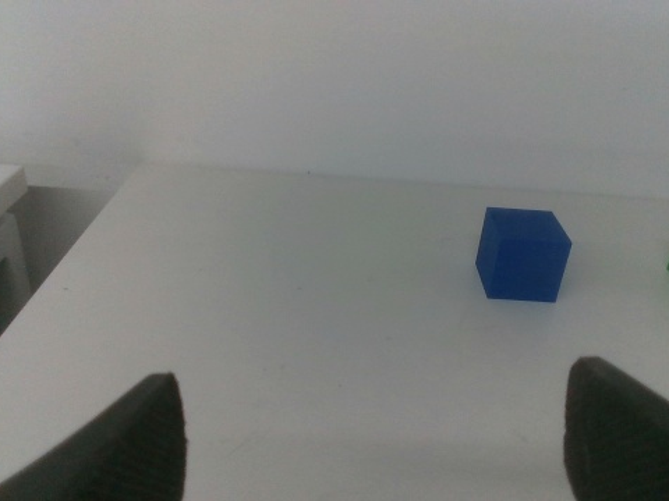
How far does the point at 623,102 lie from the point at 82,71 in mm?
520

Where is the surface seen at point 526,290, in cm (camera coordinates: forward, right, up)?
(45.2, 13.9, -2.9)

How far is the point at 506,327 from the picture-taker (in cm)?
43.0

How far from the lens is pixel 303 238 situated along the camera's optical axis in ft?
1.76

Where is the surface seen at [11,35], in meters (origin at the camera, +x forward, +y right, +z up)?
(0.609, -0.301, 0.201)

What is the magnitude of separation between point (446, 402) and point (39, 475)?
302mm

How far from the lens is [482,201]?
2.025 feet

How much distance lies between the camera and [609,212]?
60.5cm

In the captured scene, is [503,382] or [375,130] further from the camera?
[375,130]

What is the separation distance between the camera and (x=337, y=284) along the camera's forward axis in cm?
47.2

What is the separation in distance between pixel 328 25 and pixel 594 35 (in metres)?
0.24

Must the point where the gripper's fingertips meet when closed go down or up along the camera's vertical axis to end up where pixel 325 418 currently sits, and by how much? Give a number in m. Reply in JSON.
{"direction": "down", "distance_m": 0.064}

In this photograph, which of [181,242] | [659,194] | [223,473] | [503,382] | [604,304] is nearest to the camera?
[223,473]

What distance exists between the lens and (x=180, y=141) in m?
0.65

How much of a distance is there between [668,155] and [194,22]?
0.48 metres

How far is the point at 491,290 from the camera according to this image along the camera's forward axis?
45.6cm

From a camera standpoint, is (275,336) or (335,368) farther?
(275,336)

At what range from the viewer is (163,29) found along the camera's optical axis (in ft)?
1.96

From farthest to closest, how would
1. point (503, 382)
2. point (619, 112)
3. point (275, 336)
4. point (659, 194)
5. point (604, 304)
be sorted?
1. point (659, 194)
2. point (619, 112)
3. point (604, 304)
4. point (275, 336)
5. point (503, 382)

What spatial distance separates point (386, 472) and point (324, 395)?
6.4cm

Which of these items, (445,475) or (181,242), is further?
(181,242)

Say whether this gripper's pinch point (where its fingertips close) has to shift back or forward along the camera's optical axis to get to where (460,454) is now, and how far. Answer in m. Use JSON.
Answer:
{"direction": "forward", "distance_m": 0.209}

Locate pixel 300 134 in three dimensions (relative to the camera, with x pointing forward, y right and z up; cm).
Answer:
(63.7, -3.4, 11.7)

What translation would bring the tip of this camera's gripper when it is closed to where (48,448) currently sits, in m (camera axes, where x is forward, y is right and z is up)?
(0.207, -0.153, -0.071)

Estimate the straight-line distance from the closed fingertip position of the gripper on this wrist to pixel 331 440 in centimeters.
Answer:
22.8

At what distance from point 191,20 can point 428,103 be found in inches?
9.20

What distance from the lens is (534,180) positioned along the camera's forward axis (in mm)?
643
